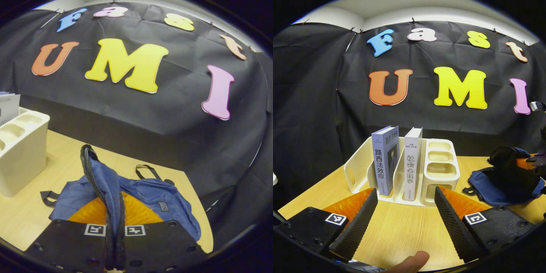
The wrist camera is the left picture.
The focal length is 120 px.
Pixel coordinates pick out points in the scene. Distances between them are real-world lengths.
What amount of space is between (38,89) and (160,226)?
33.51 inches

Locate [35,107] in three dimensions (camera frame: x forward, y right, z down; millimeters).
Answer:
(566, -603, -231)

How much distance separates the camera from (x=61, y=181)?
31.1cm

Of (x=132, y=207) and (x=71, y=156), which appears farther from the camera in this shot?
(x=71, y=156)

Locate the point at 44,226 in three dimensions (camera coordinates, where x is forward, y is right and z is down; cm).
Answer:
(14.3, -19.7, 23.0)

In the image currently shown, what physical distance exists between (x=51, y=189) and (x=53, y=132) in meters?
0.467

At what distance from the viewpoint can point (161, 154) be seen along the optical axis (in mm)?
623

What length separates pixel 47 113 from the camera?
58.2 centimetres

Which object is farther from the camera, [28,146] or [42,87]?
[42,87]

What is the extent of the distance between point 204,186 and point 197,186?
2.46 inches

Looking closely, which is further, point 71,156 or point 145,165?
point 145,165

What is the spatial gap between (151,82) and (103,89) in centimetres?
22.5

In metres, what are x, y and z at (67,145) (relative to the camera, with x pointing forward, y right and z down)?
(0.526, -0.326, 0.047)

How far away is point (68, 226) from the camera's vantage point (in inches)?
1.98

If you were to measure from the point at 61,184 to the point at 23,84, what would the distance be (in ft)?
2.612

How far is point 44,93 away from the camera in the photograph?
1.784 feet

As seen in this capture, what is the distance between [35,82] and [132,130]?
26.92 inches

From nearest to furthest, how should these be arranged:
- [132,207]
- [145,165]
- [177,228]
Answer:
[177,228] → [132,207] → [145,165]

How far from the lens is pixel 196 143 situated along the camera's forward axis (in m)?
0.599

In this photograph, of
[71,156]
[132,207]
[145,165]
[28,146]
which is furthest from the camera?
[145,165]

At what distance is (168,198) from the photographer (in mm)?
325

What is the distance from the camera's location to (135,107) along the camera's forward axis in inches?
21.95

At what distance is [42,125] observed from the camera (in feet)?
0.844
